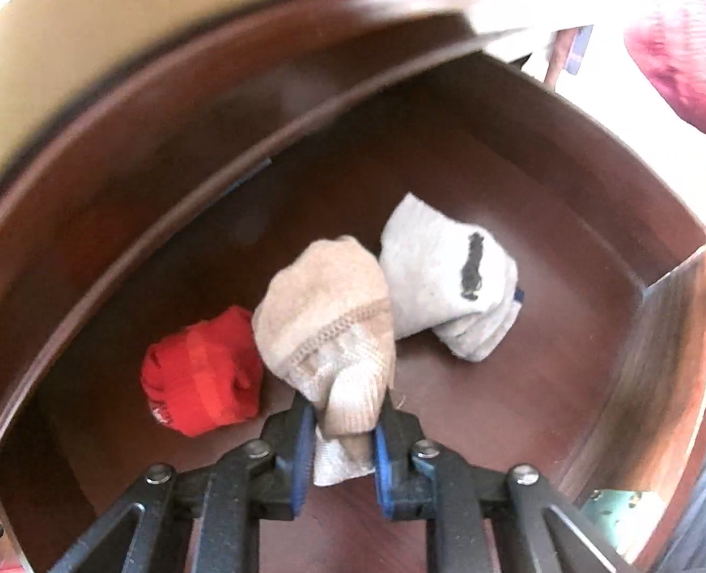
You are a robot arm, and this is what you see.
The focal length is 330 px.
the beige rolled garment at column 333, row 323 compared to point column 581, row 227, nearer	the beige rolled garment at column 333, row 323
the dark wooden drawer at column 458, row 156 compared to point column 537, row 383, nearer	point column 537, row 383
point column 543, row 416 compared to point column 150, row 284, nearer	point column 543, row 416
